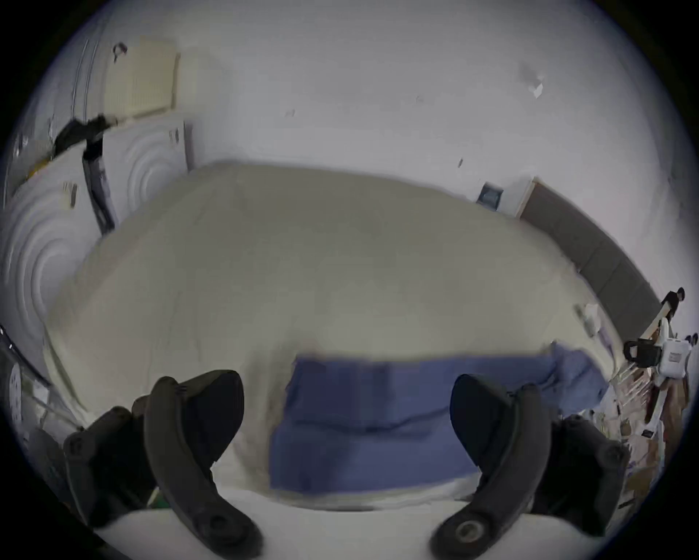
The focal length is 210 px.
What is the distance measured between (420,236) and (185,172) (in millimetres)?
1227

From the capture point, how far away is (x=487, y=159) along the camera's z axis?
3.034ft

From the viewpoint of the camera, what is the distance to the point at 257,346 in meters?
0.249

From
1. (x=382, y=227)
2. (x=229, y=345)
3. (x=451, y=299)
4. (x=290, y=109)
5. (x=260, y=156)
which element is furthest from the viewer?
(x=260, y=156)

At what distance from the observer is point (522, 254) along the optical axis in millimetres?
627

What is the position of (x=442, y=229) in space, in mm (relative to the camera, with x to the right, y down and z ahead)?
(298, -166, 608)

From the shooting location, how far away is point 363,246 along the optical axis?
44.8 centimetres

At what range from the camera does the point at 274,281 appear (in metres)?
0.334

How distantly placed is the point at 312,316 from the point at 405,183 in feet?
3.125

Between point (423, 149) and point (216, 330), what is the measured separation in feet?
3.922

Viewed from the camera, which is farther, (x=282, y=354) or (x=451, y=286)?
(x=451, y=286)

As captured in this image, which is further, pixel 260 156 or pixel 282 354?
pixel 260 156

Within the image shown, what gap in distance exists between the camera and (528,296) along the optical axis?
0.435 m

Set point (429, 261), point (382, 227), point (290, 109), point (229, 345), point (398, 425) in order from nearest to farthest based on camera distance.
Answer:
point (398, 425), point (229, 345), point (429, 261), point (382, 227), point (290, 109)

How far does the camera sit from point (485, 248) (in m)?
0.578

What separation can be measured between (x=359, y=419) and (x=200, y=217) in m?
0.592

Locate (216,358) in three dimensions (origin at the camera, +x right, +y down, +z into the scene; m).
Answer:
(-0.174, 0.102, 0.221)

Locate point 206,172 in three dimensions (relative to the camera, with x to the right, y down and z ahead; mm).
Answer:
(-717, -542, 775)

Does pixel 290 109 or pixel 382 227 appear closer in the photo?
pixel 382 227

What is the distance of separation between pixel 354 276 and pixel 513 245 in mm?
741

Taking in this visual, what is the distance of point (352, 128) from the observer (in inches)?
34.25

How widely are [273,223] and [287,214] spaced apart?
0.058 meters

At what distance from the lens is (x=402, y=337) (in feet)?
0.969
